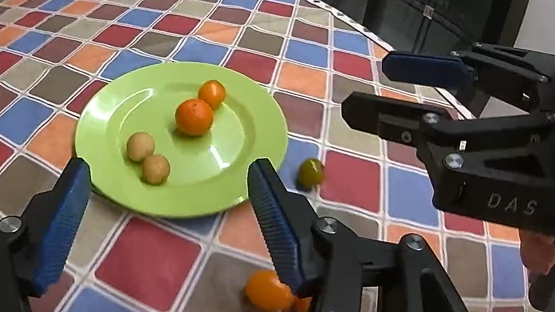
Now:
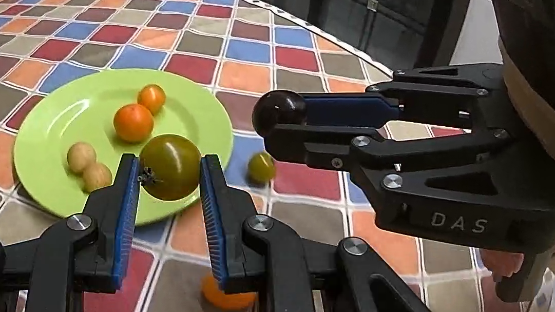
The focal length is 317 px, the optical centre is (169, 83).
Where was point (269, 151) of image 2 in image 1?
moved
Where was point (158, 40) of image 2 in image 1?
[220, 34]
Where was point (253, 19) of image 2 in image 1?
[313, 20]
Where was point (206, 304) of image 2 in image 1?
[244, 299]
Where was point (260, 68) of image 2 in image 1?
[317, 72]
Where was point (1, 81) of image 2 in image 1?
[62, 63]
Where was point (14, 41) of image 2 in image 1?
[75, 23]
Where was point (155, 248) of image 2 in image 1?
[203, 239]
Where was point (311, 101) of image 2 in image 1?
moved
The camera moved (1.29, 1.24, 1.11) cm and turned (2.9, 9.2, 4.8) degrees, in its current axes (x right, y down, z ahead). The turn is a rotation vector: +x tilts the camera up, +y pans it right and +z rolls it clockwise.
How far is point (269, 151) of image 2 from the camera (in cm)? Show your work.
Same point in image 1: it moved, so can't triangulate
Estimated depth ≈ 13.6 cm
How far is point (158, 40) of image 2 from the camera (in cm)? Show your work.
Same point in image 1: (220, 34)
Lens distortion: small
Corrected for the turn = (220, 34) rotated by (-2.9, -9.2, -4.8) degrees = (165, 49)
Parallax in y = 49 − 40 = 9 px, too small to triangulate
Estimated depth ≈ 50.5 cm
